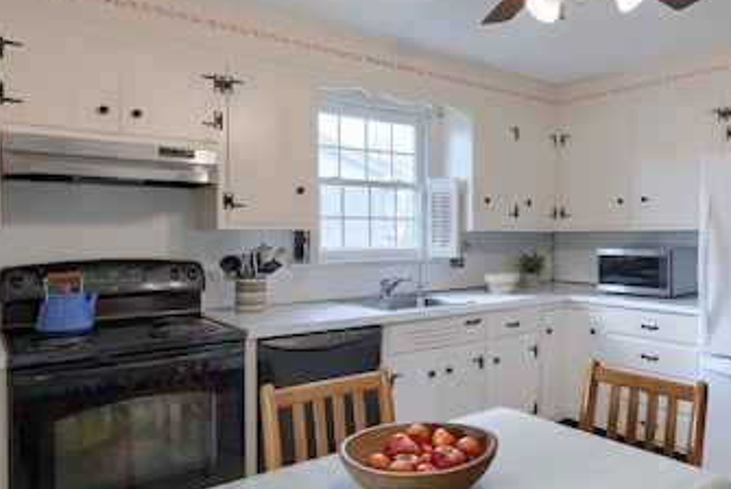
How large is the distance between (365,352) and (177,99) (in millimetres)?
1382

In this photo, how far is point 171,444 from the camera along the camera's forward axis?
7.96 ft

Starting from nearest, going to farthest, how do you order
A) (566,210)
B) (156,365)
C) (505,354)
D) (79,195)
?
(156,365) → (79,195) → (505,354) → (566,210)

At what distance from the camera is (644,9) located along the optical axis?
272 cm

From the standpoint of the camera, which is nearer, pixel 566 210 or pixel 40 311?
pixel 40 311

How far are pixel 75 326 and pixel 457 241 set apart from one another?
6.77ft

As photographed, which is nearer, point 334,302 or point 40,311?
point 40,311

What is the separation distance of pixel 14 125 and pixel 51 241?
533mm

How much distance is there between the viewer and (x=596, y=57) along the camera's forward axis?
3.48 m

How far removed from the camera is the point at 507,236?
4.33m

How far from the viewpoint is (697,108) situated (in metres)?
3.28

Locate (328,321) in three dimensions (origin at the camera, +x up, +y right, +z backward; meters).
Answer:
(-0.35, -0.14, -2.79)

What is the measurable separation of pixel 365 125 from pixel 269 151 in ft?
2.97

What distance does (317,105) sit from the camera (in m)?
3.23

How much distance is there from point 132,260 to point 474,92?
7.05ft

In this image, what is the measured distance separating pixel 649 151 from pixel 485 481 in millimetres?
2865

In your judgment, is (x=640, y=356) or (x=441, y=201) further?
(x=441, y=201)

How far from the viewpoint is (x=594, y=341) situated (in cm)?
350

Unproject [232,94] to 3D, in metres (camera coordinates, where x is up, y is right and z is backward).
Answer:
(0.68, -0.57, -2.95)

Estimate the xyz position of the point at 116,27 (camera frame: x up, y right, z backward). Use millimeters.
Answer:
(872, -969, -2703)

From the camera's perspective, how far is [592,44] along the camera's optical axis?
3.25 m

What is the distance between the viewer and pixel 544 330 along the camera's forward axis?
11.8ft

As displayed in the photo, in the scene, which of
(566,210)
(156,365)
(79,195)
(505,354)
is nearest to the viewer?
(156,365)
